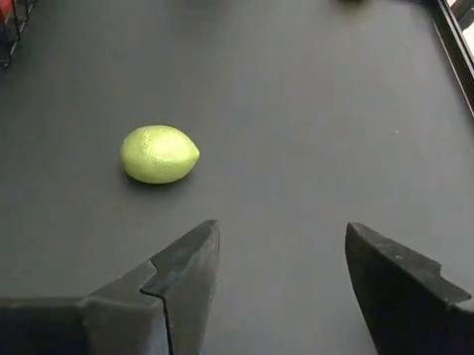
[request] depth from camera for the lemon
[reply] About 24.5 cm
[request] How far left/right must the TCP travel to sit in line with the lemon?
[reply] Left: 8.6 cm
